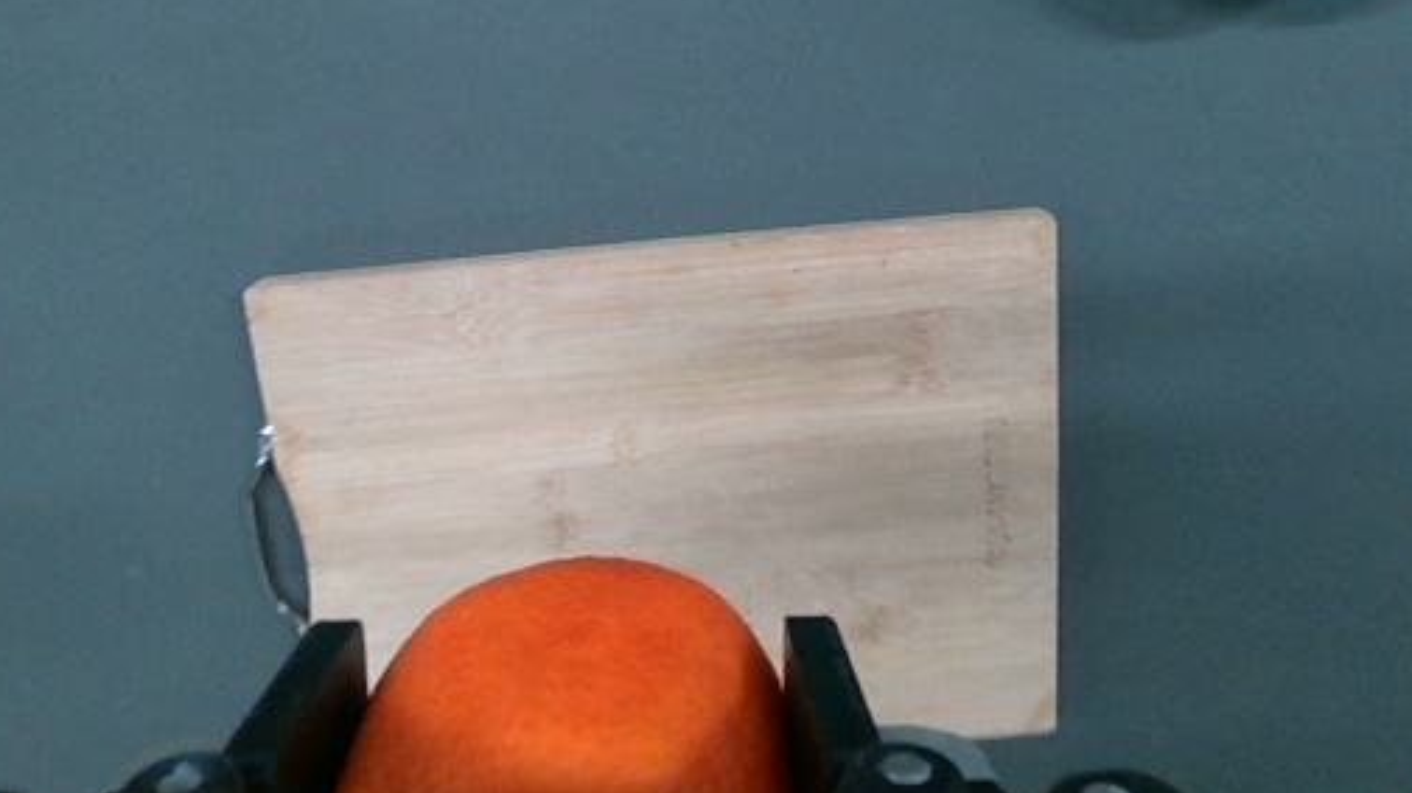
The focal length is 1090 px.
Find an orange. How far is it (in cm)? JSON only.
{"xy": [553, 769], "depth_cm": 11.7}
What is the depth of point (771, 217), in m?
0.448
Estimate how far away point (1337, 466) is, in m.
0.471
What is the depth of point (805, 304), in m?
0.442
